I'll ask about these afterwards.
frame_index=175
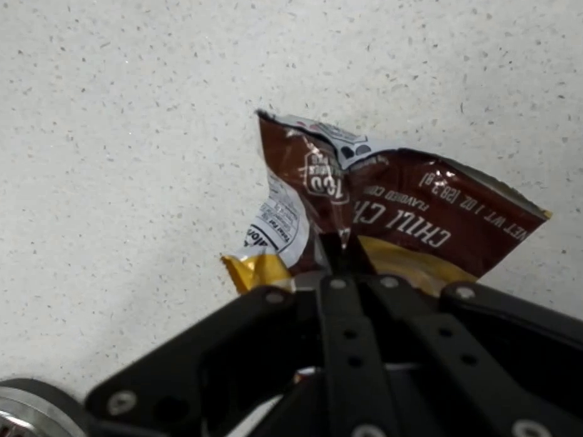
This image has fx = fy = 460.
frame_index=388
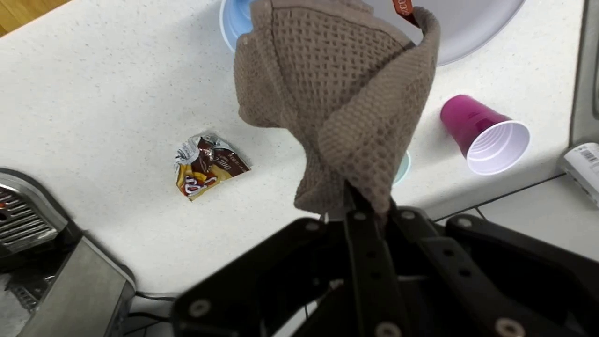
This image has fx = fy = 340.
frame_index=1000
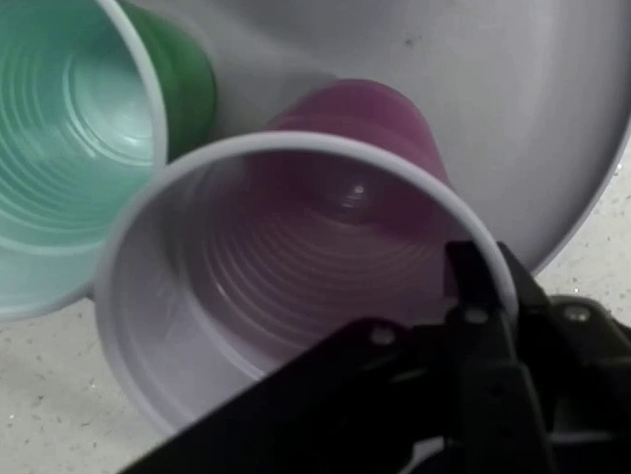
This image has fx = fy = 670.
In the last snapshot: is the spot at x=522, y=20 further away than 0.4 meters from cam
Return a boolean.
false
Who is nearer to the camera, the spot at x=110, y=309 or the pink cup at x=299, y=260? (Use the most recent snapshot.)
Pretty sure it's the spot at x=110, y=309.
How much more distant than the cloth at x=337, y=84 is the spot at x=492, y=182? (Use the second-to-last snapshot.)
The spot at x=492, y=182 is farther by 0.536 meters.
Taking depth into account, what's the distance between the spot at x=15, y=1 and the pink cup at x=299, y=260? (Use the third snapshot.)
approx 0.117 meters
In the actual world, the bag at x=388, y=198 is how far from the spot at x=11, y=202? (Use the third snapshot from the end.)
roughly 0.259 meters
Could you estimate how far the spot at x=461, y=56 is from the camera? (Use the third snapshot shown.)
I'd estimate 0.256 meters.
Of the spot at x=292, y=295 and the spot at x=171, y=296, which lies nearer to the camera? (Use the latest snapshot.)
Closer: the spot at x=171, y=296
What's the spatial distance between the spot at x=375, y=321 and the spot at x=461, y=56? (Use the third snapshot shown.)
Roughly 0.164 meters in a straight line.
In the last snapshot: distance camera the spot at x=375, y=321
Looks like 0.124 meters.
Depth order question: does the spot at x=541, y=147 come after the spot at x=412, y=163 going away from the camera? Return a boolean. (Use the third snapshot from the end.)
true
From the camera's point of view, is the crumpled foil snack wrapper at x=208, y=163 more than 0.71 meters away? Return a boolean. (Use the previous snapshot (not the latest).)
false
